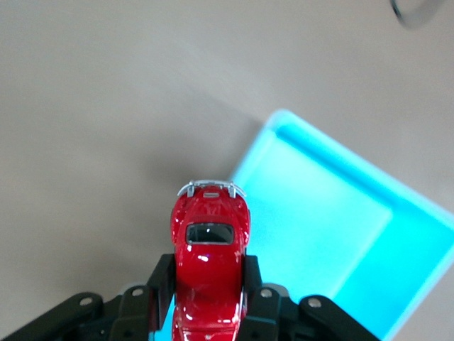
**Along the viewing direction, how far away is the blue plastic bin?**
38.6 cm.

